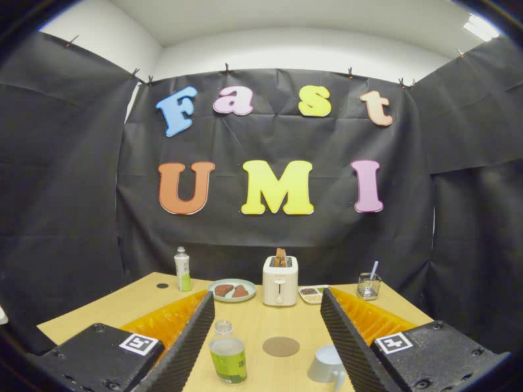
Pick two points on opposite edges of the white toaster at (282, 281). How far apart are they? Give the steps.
Physical size ≈ 12.5 cm
Edges: (262, 281), (298, 281)
Apparent size = 298 - 262 = 36 px
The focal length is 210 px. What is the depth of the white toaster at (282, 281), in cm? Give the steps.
Depth = focal length × physical size / apparent size = 210 × 12.5 / 36 = 72.9 cm
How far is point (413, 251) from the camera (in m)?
0.92
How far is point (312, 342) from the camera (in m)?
0.44
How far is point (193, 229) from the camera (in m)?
1.02
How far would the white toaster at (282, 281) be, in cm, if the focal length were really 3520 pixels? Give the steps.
Depth = focal length × physical size / apparent size = 3520 × 12.5 / 36 = 1222.2 cm
